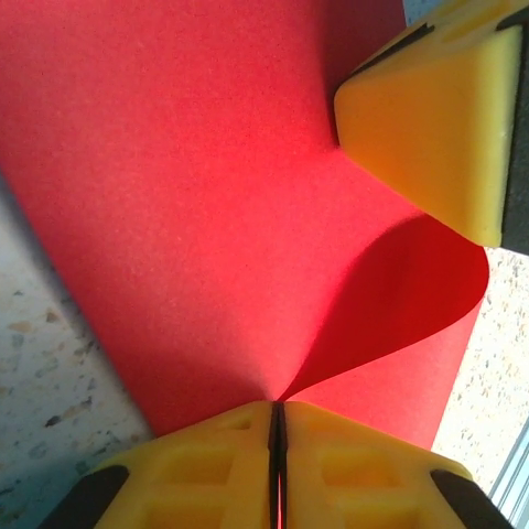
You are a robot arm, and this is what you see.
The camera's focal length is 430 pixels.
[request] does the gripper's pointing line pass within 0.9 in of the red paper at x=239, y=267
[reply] no
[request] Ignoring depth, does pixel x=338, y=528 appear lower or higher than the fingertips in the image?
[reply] lower
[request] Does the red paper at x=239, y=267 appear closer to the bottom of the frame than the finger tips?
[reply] no
